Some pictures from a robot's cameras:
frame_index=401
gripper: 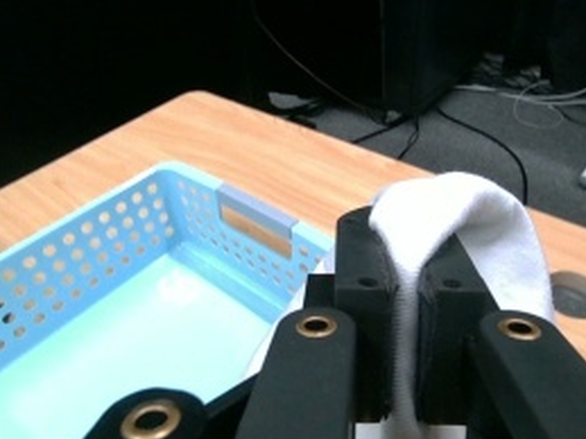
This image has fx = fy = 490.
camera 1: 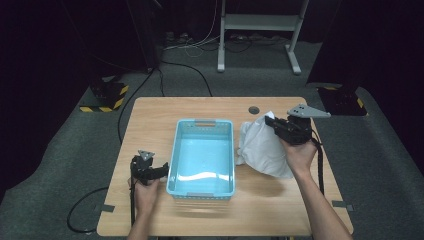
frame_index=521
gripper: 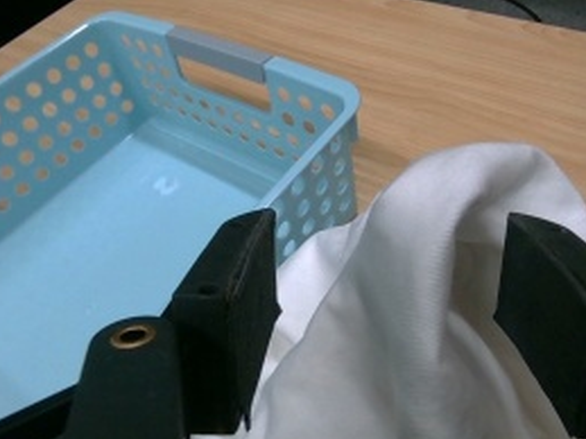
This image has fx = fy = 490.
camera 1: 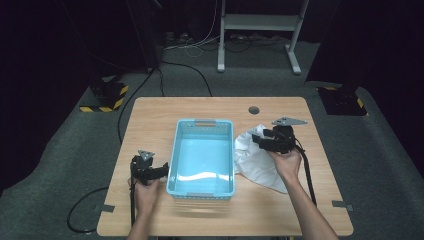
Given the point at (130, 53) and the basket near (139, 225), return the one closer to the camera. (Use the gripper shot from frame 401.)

The basket near (139, 225).

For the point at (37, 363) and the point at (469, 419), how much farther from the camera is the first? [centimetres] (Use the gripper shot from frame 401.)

Around 31 cm.

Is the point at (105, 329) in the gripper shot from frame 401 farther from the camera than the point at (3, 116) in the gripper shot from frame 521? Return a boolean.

True

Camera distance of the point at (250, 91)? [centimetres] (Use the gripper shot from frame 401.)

Around 169 cm.

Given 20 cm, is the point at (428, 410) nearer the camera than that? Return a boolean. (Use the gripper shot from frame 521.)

True

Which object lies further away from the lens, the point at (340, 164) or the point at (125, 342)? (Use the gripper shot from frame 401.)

The point at (340, 164).

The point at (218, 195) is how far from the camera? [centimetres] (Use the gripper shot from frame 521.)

Around 32 cm.

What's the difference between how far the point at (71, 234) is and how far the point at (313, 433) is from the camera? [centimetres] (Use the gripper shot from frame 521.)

Around 19 cm.

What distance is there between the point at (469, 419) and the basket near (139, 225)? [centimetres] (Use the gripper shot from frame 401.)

Around 38 cm.

